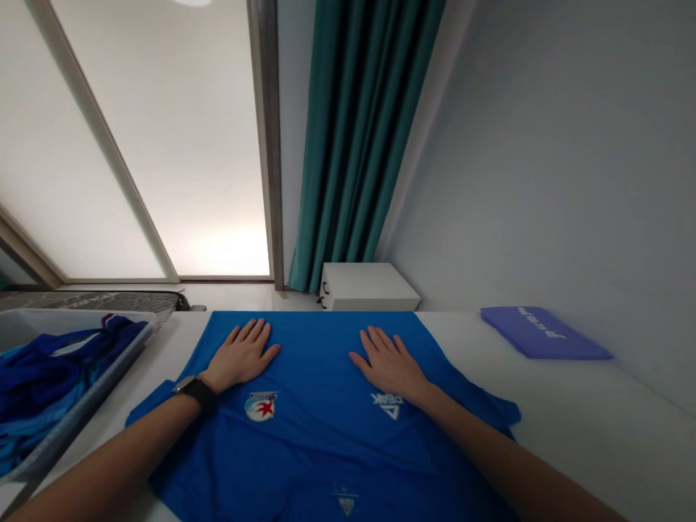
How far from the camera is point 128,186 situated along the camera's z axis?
1.063 m

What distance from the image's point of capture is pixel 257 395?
1.114ft

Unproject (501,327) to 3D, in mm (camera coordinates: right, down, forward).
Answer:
(344, 206, 606)

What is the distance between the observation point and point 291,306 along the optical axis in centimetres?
161.2

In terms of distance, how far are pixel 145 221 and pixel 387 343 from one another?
5.383 ft

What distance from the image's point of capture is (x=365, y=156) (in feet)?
3.434

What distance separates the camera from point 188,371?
348 millimetres

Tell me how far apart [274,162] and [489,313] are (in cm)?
116.5

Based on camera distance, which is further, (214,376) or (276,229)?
(276,229)

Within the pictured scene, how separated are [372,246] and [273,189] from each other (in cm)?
71.4

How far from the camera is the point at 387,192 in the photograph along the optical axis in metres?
1.179

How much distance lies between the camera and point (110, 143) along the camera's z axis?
0.920m

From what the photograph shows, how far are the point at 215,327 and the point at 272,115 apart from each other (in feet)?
3.780

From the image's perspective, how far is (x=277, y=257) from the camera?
1.515 meters

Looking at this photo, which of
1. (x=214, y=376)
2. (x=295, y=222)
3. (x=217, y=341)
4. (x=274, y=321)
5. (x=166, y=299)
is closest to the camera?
(x=214, y=376)

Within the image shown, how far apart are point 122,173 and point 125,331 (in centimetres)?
129.0

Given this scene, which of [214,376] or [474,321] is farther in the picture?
[474,321]

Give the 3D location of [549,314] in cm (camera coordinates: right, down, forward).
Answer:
(47.8, 17.6, 66.4)

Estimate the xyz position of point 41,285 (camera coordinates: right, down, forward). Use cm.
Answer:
(-258.6, 28.0, 145.6)

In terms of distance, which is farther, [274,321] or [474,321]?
[474,321]

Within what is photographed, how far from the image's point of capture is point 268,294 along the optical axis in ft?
5.695

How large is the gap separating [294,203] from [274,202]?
0.397 ft

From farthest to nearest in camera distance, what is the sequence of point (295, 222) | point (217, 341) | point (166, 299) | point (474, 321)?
point (295, 222), point (166, 299), point (474, 321), point (217, 341)
